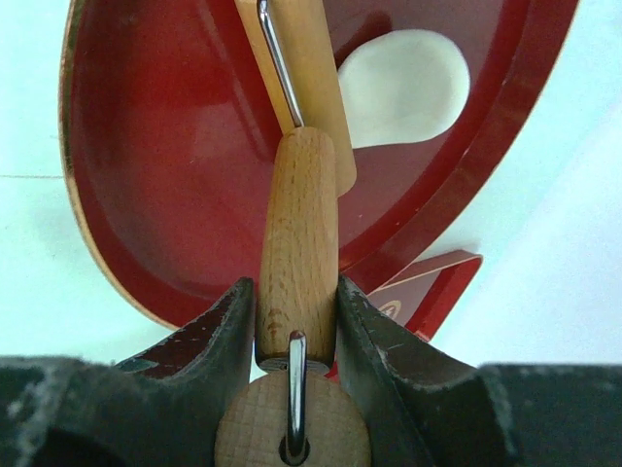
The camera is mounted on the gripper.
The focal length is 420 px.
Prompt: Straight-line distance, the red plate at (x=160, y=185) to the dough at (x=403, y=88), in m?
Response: approx 0.129 m

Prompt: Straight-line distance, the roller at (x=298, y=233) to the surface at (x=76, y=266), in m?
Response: approx 0.116 m

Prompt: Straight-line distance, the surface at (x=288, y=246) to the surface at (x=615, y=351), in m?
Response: approx 0.529 m

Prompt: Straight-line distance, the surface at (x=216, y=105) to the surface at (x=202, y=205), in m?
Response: approx 0.052 m

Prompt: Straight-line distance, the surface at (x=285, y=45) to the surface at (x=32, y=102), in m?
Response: approx 0.089 m

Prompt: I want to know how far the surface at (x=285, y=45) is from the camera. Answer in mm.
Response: Depth: 151 mm.

